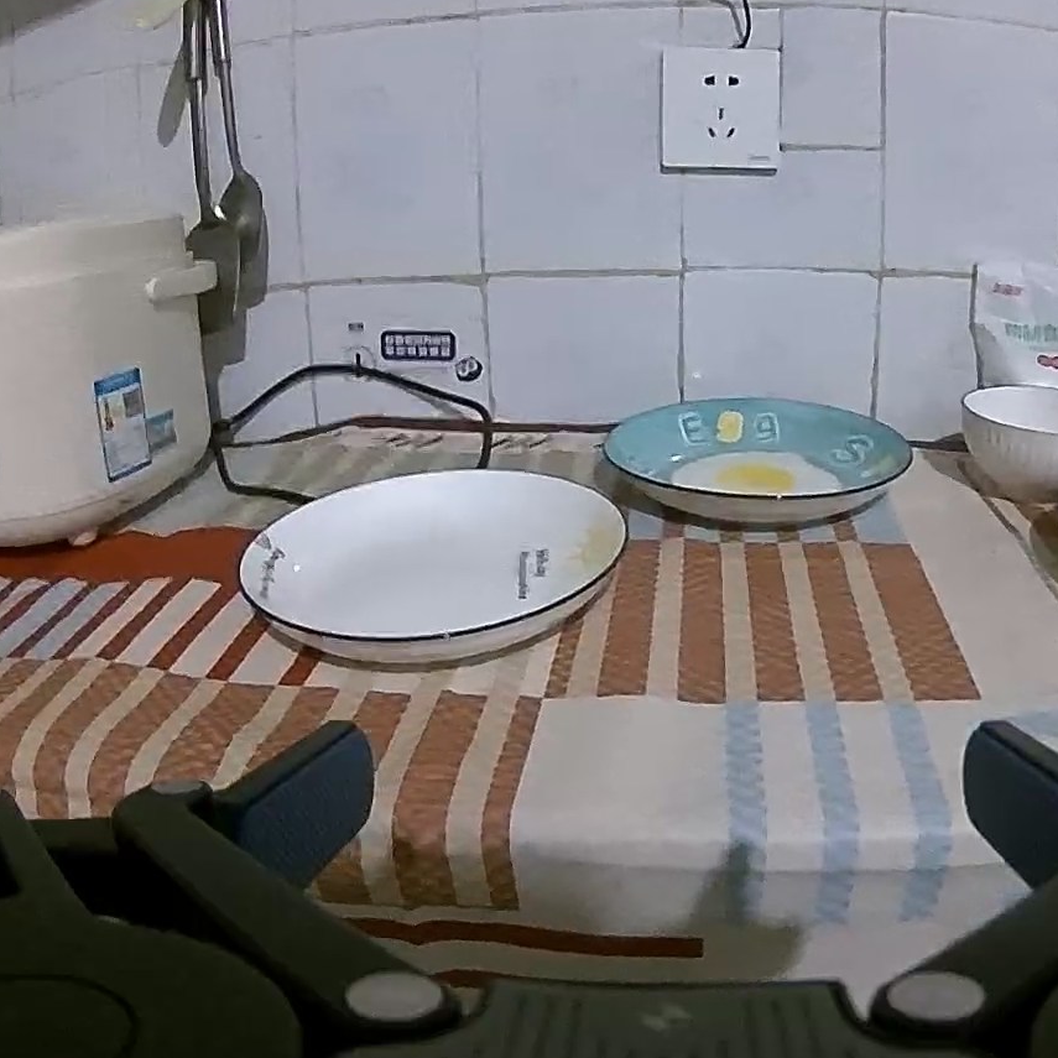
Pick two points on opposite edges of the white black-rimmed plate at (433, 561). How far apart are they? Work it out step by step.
Real span ~ 19.7 cm
Edge pixels: (245, 596), (626, 541)
Apparent span = sqrt((626 - 245)**2 + (596 - 541)**2) = 385 px
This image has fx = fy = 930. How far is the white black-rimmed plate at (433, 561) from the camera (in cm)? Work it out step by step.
Distance from the camera = focal length * real span / apparent span = 930 * 19.7 / 385 = 47.6 cm
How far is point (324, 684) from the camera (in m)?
0.397
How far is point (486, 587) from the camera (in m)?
0.480
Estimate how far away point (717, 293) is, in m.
0.692
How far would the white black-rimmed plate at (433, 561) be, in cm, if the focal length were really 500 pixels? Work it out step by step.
Distance from the camera = focal length * real span / apparent span = 500 * 19.7 / 385 = 25.6 cm
